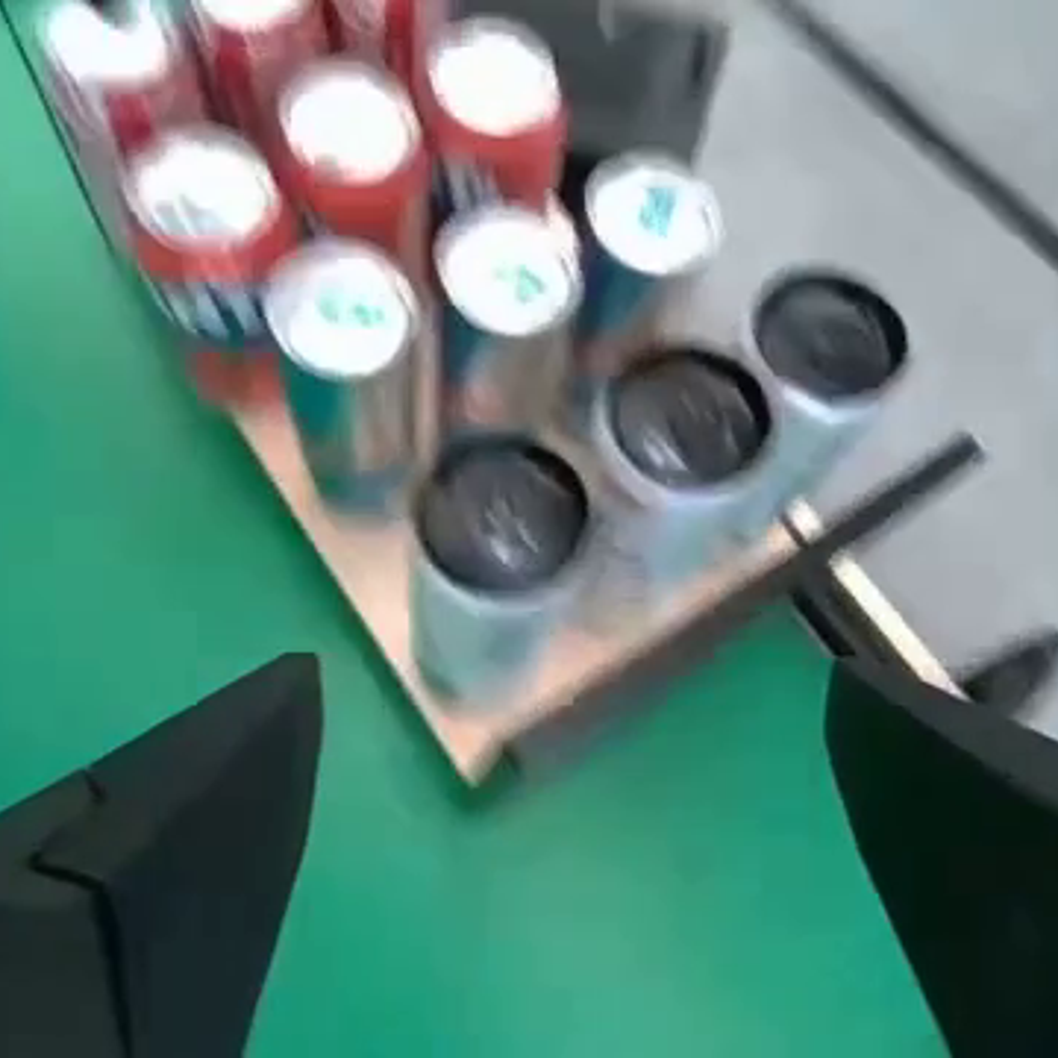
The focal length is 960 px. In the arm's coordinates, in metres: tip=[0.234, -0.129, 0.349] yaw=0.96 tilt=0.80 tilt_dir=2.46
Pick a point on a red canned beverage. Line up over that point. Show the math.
Red canned beverage: at (216, 218)
Spot straight below the gripper: (456, 904)
Error right in the image ≈ -0.103 m
Error up in the image ≈ 0.236 m
Image right, in the arm's axes = (cos(yaw), sin(yaw)) = (cos(0.96), sin(0.96)) = (0.574, 0.819)
Image up, in the arm's axes = (-sin(yaw), cos(yaw)) = (-0.819, 0.574)
Move = error right × image right + error up × image up = -0.103 × (0.574, 0.819) + 0.236 × (-0.819, 0.574) = (-0.252, 0.051) m
New position = tip + move = (0.234, -0.129) + (-0.252, 0.051) = (-0.018, -0.078) m
Length of the move = √((-0.252)² + 0.051²) = 0.257 m
Lined up before moving (within 0.02 m)? 0.257 ≥ 0.02, so no
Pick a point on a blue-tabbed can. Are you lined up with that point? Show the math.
Blue-tabbed can: at (339, 298)
Spot straight below the gripper: (456, 904)
Error right in the image ≈ -0.051 m
Error up in the image ≈ 0.189 m
Image right, in the arm's axes = (cos(yaw), sin(yaw)) = (cos(0.96), sin(0.96)) = (0.574, 0.819)
Image up, in the arm's axes = (-sin(yaw), cos(yaw)) = (-0.819, 0.574)
Move = error right × image right + error up × image up = -0.051 × (0.574, 0.819) + 0.189 × (-0.819, 0.574) = (-0.184, 0.067) m
New position = tip + move = (0.234, -0.129) + (-0.184, 0.067) = (0.050, -0.062) m
Length of the move = √((-0.184)² + 0.067²) = 0.196 m
Lined up (within 0.02 m)? 0.196 ≥ 0.02, so no
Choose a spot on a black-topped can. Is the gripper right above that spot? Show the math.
Black-topped can: at (501, 501)
Spot straight below the gripper: (456, 904)
Error right in the image ≈ 0.004 m
Error up in the image ≈ 0.099 m
Image right, in the arm's axes = (cos(yaw), sin(yaw)) = (cos(0.96), sin(0.96)) = (0.574, 0.819)
Image up, in the arm's axes = (-sin(yaw), cos(yaw)) = (-0.819, 0.574)
Move = error right × image right + error up × image up = 0.004 × (0.574, 0.819) + 0.099 × (-0.819, 0.574) = (-0.079, 0.060) m
New position = tip + move = (0.234, -0.129) + (-0.079, 0.060) = (0.155, -0.069) m
Length of the move = √((-0.079)² + 0.060²) = 0.099 m
Lined up (within 0.02 m)? 0.099 ≥ 0.02, so no
